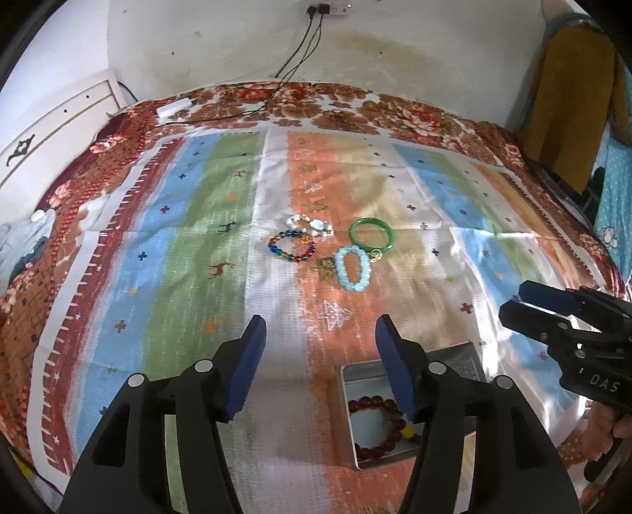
<question>From this vantage point, how far off is the striped cloth seen at (178, 245) in cm? Number only.</question>
<answer>31.2</answer>
<question>From this vantage point, how far off is the metal tin seen at (344, 413) in cm? Number only.</question>
<answer>15.4</answer>
<question>From this vantage point, how far off is the floral bedspread seen at (415, 115) in cm? Number only.</question>
<answer>80.2</answer>
<question>From this vantage point, how far off is pixel (296, 368) in cm? Number only.</question>
<answer>22.9</answer>
<question>From this vantage point, how far off is pixel (369, 389) in cm? Number only.</question>
<answer>22.1</answer>
<question>From this vantage point, how far off is the white adapter seen at (174, 107) in cm? Number only.</question>
<answer>65.6</answer>
